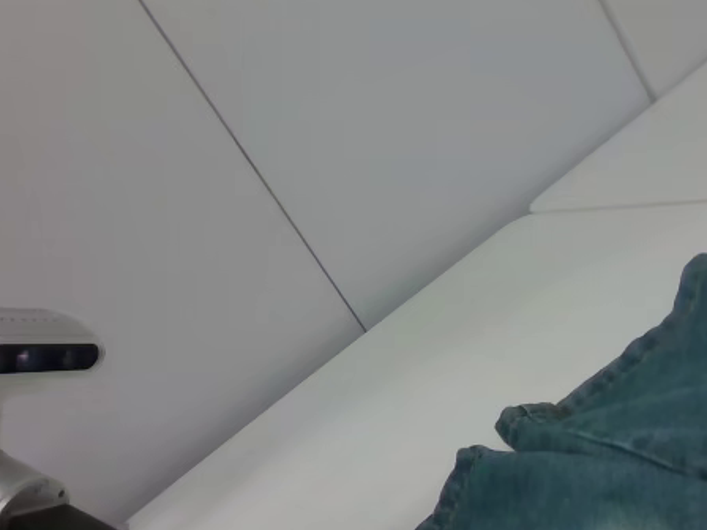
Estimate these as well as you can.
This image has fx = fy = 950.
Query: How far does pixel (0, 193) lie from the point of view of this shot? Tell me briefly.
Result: The camera sees pixel (0, 193) at a depth of 77.7 centimetres.
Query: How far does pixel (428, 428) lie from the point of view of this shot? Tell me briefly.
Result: The camera sees pixel (428, 428) at a depth of 62.3 centimetres.
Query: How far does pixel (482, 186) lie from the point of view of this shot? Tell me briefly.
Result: The camera sees pixel (482, 186) at a depth of 92.7 centimetres.
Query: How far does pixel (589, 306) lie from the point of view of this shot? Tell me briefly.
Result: The camera sees pixel (589, 306) at a depth of 64.1 centimetres.
